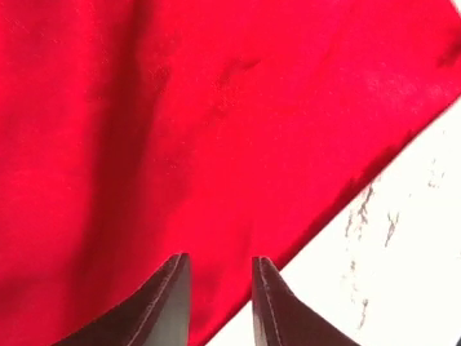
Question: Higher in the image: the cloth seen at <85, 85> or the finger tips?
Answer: The cloth seen at <85, 85> is higher in the image.

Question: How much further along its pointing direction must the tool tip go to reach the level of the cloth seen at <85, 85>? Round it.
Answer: Roughly 5 cm ahead of the tips.

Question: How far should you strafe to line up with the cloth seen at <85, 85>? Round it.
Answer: 4 cm to the left to line up with the cloth seen at <85, 85>.

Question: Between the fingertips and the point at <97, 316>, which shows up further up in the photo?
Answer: The fingertips are further up in the photo.

